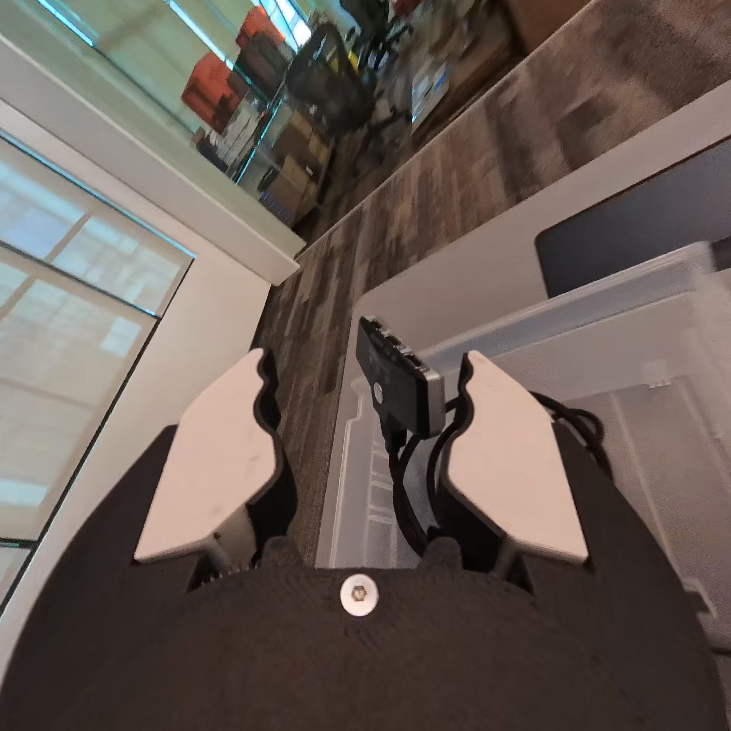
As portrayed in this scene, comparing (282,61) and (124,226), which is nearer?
(124,226)

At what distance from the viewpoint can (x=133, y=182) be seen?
2564 mm

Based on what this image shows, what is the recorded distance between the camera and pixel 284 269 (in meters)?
3.155

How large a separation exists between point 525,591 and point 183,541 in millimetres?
63

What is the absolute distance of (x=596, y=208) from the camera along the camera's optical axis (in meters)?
0.296

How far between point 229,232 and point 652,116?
2.811 m

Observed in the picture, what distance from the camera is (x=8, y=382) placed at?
1827mm

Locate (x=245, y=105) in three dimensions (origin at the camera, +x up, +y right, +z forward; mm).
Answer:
(2347, -1081, 2966)

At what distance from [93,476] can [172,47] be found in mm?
4339

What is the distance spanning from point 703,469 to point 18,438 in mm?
2660

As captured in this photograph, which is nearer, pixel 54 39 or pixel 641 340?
pixel 641 340

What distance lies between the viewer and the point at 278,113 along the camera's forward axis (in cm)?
328.8

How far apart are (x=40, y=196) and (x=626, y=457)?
3.330 meters

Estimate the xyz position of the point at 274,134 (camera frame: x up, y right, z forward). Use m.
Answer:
(2.304, -0.909, 3.269)

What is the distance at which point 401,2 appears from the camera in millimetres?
4738

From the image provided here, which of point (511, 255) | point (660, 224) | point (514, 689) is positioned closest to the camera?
point (514, 689)

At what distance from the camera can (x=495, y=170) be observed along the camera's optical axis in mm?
1640

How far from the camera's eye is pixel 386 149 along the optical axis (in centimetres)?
291.9

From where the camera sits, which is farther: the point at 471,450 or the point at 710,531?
the point at 710,531

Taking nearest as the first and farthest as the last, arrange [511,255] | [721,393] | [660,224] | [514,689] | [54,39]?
[514,689] → [721,393] → [660,224] → [511,255] → [54,39]

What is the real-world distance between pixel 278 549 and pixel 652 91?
187.2cm

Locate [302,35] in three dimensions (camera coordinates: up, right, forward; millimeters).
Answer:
(4520, -861, 4521)

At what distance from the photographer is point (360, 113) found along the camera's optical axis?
107.09 inches
